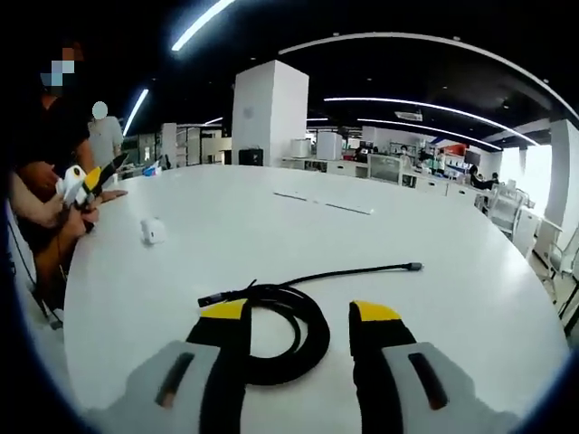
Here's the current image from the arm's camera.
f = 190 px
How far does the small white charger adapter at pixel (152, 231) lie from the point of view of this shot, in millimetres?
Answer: 239
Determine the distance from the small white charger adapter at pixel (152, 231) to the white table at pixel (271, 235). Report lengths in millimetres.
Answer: 203
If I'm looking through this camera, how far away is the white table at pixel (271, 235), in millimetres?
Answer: 308
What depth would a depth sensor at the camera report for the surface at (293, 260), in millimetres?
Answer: 240
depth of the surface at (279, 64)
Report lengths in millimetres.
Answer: 2433
